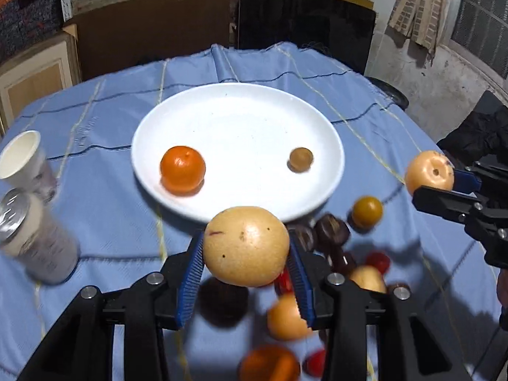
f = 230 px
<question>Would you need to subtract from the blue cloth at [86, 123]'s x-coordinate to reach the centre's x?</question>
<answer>No.</answer>
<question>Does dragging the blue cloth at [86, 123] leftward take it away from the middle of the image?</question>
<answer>Yes.</answer>
